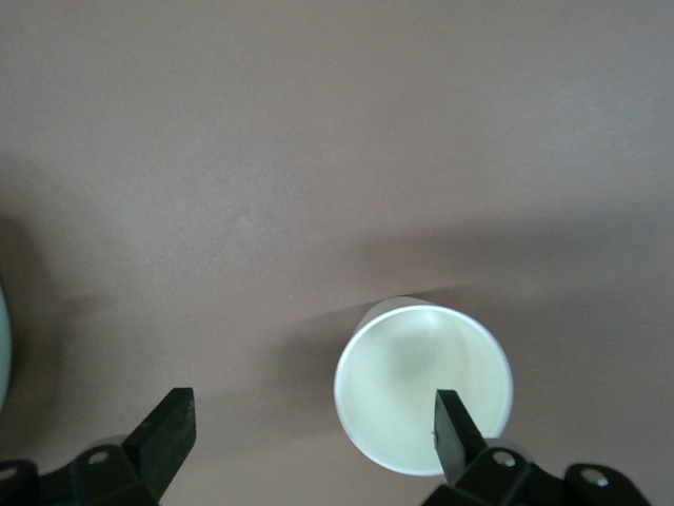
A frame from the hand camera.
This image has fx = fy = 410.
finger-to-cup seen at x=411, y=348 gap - 0.107 m
